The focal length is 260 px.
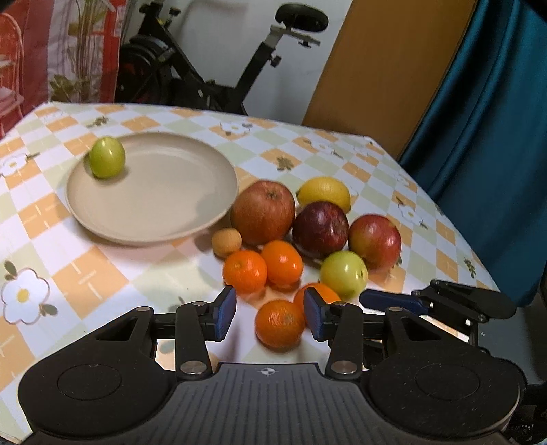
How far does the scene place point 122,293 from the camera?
17.7 centimetres

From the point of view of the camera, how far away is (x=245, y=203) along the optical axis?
22.9 centimetres

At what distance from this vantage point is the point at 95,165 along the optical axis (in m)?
0.227

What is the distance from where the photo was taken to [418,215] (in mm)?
424

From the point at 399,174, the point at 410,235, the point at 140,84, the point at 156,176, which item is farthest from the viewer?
the point at 140,84

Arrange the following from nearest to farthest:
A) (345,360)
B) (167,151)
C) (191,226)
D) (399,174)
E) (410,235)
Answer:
(345,360)
(191,226)
(167,151)
(410,235)
(399,174)

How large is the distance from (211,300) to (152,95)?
115.3cm

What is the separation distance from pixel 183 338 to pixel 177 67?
1.171 m

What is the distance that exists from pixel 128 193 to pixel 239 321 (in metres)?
0.179

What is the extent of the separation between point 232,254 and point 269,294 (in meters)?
0.049

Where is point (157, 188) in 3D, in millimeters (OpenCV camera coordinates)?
(-125, -48, 264)

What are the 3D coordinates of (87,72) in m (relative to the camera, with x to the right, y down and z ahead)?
(-0.709, -0.620, 0.658)

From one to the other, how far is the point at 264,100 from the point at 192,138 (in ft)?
3.456

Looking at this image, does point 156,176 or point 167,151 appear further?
point 167,151

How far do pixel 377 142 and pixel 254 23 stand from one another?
885 millimetres

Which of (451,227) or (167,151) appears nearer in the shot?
(167,151)

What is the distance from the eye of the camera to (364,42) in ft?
1.613

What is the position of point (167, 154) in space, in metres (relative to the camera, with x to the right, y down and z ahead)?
(-0.133, -0.101, 0.306)

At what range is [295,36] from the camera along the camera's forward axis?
754mm

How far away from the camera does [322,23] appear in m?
0.667

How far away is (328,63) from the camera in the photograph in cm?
56.0

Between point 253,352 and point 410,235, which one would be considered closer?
point 253,352

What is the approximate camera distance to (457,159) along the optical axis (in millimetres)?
523
